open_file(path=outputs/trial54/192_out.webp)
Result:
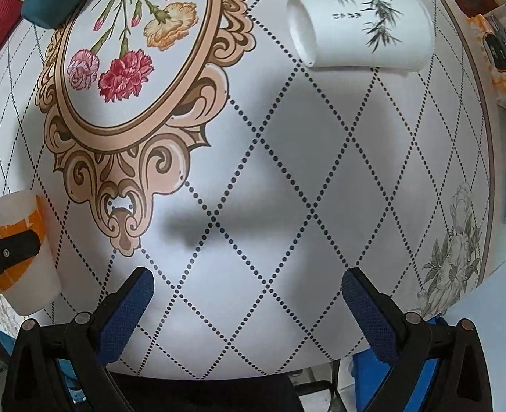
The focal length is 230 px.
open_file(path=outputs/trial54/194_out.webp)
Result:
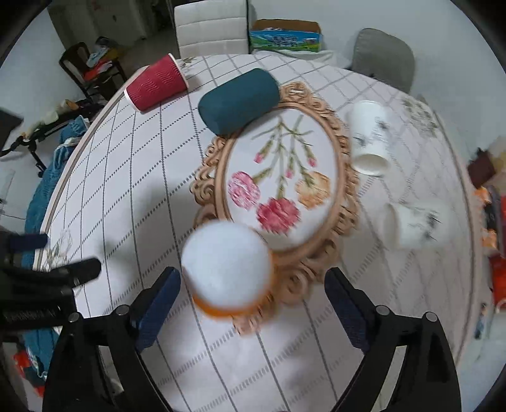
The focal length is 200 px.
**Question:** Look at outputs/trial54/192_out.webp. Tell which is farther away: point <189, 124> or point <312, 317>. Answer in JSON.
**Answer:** {"value": "point <312, 317>"}

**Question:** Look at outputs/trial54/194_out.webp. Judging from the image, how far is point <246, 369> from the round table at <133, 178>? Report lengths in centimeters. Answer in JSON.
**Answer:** {"value_cm": 34.2}

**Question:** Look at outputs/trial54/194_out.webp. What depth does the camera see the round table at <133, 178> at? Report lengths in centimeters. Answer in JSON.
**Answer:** {"value_cm": 28.6}

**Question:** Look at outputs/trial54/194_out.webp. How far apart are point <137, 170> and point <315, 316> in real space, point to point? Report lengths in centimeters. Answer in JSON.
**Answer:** {"value_cm": 35.2}

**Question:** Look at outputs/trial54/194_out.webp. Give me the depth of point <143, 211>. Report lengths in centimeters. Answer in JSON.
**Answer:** {"value_cm": 26.6}

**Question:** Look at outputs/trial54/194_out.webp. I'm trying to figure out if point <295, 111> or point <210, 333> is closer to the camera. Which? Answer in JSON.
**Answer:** {"value": "point <210, 333>"}

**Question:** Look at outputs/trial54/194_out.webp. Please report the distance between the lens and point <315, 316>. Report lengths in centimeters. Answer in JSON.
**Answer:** {"value_cm": 20.8}

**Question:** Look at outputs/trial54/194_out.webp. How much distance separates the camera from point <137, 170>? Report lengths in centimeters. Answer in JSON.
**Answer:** {"value_cm": 28.9}

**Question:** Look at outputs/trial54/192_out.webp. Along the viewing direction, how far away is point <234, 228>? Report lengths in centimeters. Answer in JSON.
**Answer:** {"value_cm": 17.4}

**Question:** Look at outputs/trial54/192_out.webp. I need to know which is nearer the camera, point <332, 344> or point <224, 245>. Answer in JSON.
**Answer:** {"value": "point <224, 245>"}

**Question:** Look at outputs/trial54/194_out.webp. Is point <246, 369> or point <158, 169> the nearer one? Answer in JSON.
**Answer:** {"value": "point <246, 369>"}

